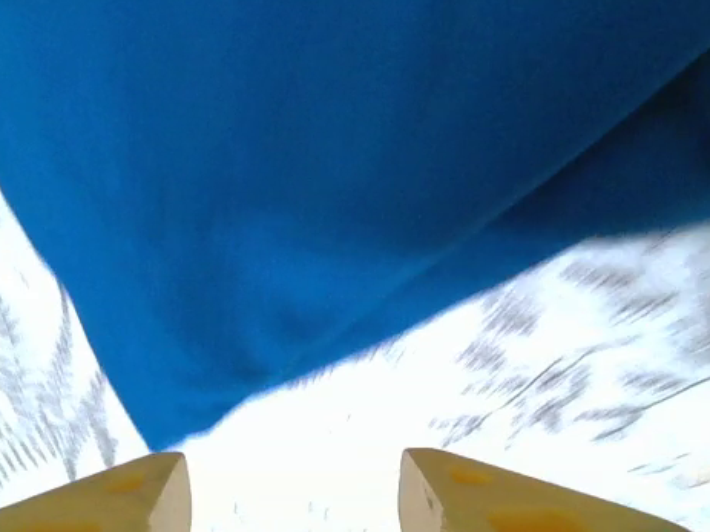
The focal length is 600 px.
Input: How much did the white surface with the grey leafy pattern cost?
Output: I can't tell its price from a photo.
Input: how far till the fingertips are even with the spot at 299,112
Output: 0.107 metres
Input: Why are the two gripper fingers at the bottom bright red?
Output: They're yellow, not red.
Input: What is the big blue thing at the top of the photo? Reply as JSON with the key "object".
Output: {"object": "cloth"}
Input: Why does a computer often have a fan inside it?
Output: The fan moves air to keep parts such as the processor from overheating.
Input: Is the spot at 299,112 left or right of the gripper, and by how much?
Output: Right 0.003 metres
